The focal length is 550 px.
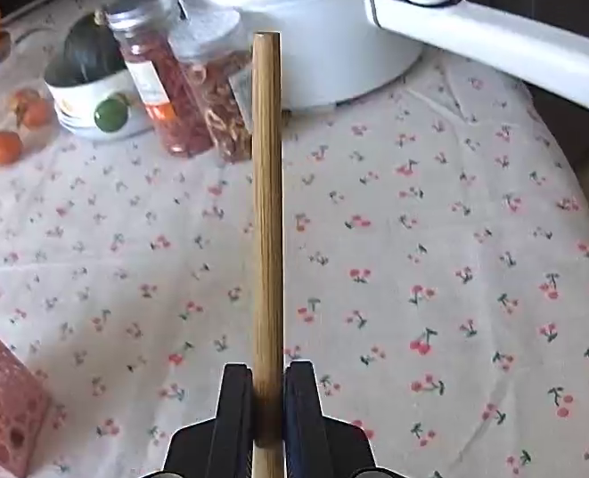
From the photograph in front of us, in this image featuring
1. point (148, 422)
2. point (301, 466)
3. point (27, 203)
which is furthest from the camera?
point (27, 203)

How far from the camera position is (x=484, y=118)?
1.396 ft

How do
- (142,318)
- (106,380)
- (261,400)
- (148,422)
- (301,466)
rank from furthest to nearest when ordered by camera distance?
1. (142,318)
2. (106,380)
3. (148,422)
4. (261,400)
5. (301,466)

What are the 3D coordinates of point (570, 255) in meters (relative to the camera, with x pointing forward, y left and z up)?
(0.314, -0.173, -0.010)

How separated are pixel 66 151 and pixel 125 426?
1.115 feet

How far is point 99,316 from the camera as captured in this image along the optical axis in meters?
0.374

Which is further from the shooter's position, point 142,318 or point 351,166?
point 351,166

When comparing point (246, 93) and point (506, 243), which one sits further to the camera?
point (246, 93)

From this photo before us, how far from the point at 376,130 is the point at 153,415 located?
0.933 ft

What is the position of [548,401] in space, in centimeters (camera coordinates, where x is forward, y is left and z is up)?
(25.6, -13.3, -8.4)

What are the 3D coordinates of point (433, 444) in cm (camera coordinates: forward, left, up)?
(26.0, -7.1, -10.4)

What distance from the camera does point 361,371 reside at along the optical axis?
0.988 feet

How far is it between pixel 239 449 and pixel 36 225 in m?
0.439

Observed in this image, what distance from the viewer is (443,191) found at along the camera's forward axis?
38.2 centimetres

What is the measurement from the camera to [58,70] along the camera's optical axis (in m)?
0.513

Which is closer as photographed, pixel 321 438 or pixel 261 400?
pixel 321 438

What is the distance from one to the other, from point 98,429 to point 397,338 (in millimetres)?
189

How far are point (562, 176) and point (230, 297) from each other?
253 mm

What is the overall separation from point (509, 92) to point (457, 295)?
0.725ft

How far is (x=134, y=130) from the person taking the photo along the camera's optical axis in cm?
51.8

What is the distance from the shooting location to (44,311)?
388mm

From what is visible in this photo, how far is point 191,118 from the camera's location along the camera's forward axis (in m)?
0.457

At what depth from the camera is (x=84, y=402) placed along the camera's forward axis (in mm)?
325
